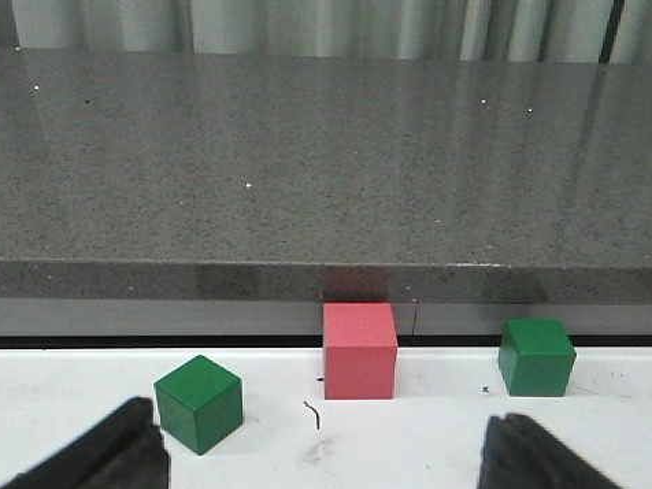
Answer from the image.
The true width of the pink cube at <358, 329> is 2.3 in.
